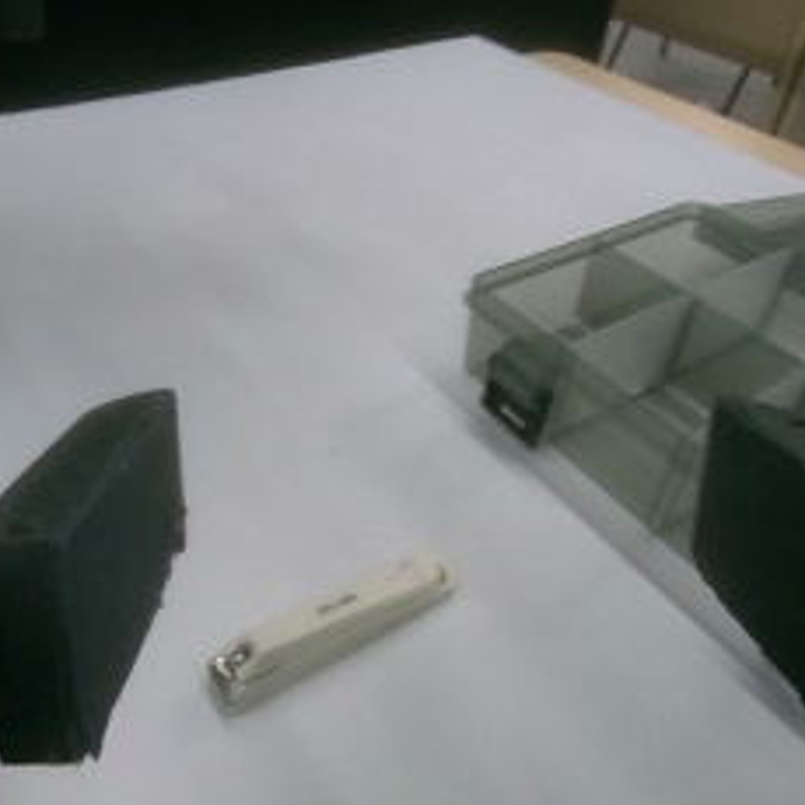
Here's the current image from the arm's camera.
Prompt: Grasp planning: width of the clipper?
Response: 1.6 cm.

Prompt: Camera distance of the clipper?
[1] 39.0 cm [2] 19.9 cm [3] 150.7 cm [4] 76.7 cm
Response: 2

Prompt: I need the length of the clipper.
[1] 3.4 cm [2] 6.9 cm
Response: 2

